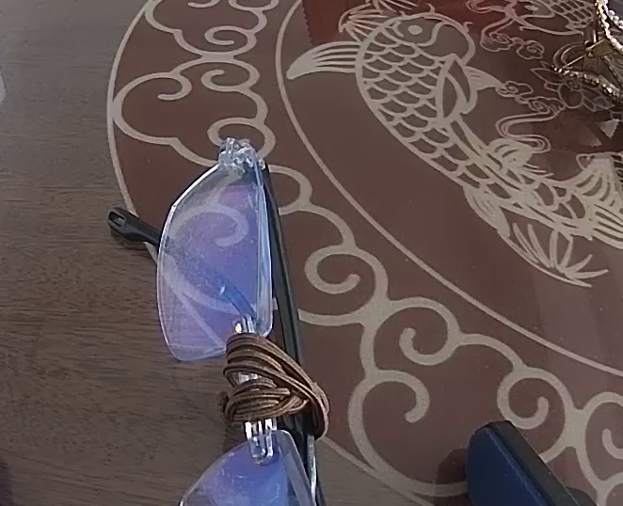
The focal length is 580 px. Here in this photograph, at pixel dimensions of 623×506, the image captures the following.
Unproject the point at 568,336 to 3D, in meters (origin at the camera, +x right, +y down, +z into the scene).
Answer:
(0.069, 0.021, 0.142)

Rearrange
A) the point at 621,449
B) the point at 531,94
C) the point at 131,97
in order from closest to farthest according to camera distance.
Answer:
the point at 621,449, the point at 131,97, the point at 531,94

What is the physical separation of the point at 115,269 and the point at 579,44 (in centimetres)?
22.2

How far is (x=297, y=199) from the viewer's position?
0.513 feet

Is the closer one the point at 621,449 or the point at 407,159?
the point at 621,449

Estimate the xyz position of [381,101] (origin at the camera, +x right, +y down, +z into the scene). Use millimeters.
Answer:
(24, -50, 187)

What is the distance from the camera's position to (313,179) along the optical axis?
16.2cm

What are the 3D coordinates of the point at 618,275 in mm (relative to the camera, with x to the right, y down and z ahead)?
(93, 6, 157)

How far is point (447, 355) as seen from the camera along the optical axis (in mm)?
135

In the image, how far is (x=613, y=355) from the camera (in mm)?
140

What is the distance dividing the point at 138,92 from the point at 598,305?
0.505ft

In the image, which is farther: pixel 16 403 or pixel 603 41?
pixel 603 41

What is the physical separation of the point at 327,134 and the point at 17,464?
125 mm

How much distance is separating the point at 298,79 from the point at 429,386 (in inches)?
4.35

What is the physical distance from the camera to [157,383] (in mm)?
121

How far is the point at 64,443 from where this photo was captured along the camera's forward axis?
110 millimetres

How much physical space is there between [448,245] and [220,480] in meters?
0.092

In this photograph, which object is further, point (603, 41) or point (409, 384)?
point (603, 41)

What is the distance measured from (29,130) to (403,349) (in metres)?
0.127

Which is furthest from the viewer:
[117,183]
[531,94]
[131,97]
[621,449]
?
[531,94]

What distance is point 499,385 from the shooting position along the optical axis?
0.431ft

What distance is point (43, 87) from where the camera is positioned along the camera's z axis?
0.571ft

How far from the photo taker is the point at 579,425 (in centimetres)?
12.7
